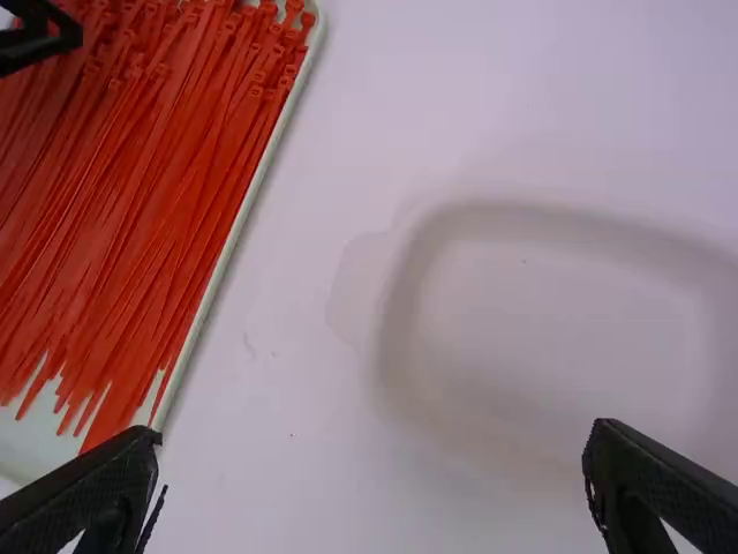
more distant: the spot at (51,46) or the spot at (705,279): The spot at (51,46)
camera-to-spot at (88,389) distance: 287 millimetres
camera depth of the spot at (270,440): 265 millimetres
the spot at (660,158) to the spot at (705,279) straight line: 78 millimetres
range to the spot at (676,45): 279 millimetres
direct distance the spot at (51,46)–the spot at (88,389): 220 millimetres
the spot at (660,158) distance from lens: 264 millimetres
